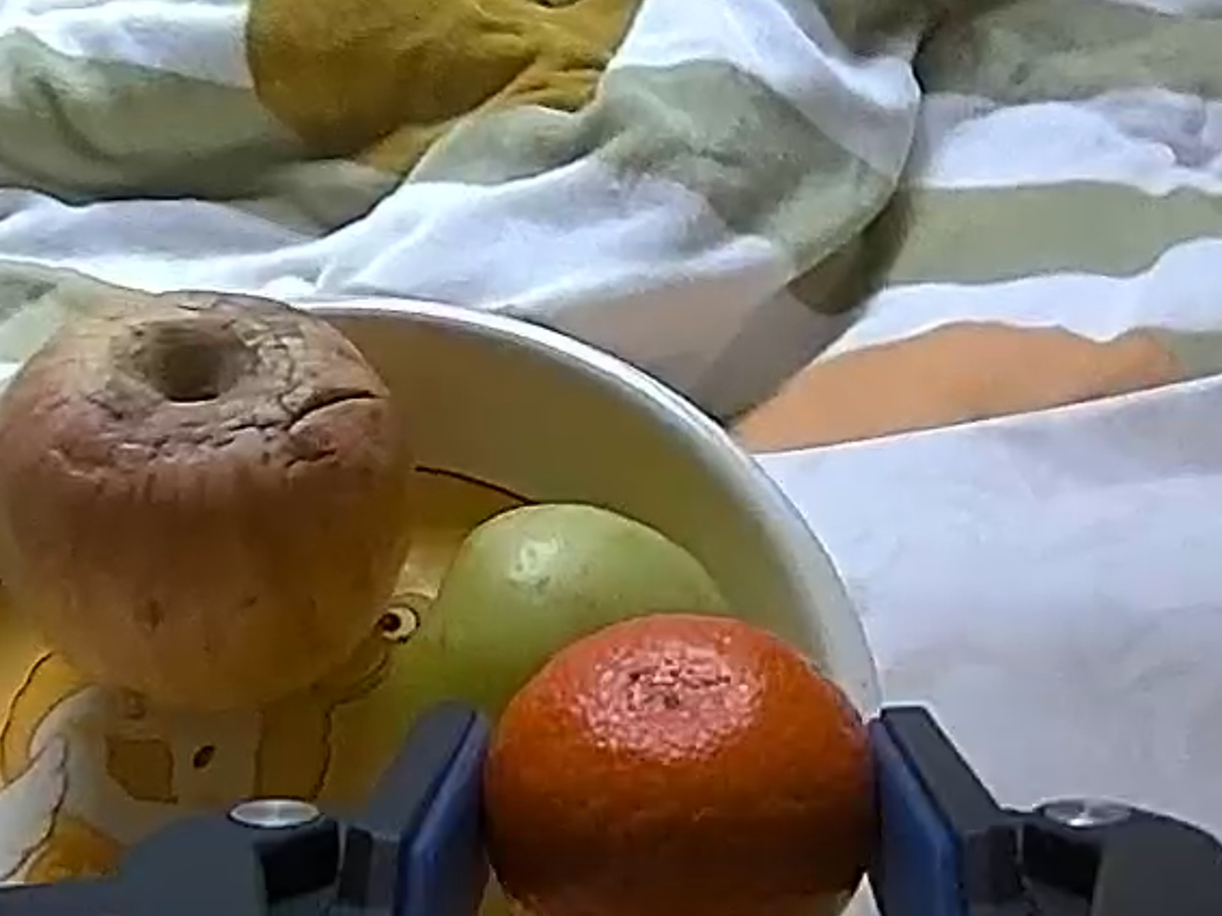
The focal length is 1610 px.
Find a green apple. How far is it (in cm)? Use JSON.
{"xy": [542, 578], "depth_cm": 22.5}
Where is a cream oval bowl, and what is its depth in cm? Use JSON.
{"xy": [531, 412], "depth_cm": 28.5}
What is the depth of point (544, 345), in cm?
28.3
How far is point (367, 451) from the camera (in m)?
0.245
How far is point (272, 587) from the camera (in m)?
0.232
